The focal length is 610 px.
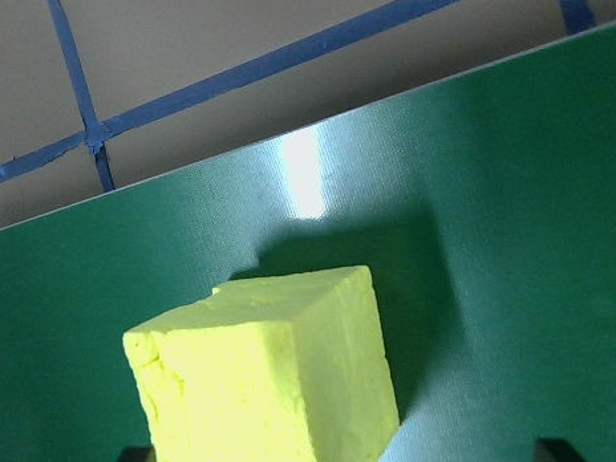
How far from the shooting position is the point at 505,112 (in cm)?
18.1

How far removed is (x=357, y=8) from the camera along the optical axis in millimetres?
262

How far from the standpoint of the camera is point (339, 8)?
0.265 m

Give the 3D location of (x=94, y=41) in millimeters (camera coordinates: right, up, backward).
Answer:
(-112, 99, -320)

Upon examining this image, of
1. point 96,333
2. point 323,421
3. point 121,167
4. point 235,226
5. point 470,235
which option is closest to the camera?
point 323,421

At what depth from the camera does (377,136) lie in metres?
0.198

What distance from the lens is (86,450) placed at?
283 millimetres

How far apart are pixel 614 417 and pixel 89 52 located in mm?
291

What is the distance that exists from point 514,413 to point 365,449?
0.168 ft

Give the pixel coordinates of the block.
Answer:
[267,413]

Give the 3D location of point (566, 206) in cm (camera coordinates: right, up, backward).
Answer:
(7.5, 0.7, -18.0)

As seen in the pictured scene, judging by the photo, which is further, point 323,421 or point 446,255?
point 446,255

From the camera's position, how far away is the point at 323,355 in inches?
6.66

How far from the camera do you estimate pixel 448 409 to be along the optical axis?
207 mm

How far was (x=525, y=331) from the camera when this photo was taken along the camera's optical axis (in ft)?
0.629

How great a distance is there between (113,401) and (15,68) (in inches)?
7.92

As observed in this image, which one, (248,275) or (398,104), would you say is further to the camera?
(248,275)

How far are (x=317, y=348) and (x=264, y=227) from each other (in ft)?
0.220
